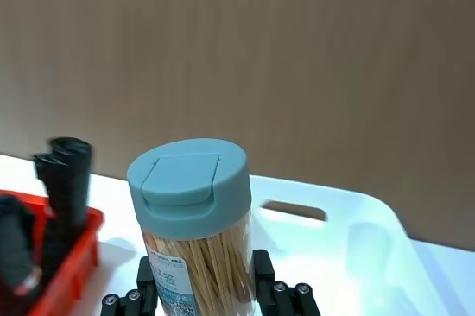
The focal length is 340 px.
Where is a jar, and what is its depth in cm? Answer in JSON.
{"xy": [190, 185], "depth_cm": 11.0}
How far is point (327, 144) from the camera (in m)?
0.464
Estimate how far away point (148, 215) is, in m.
0.115
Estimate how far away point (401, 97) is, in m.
0.413
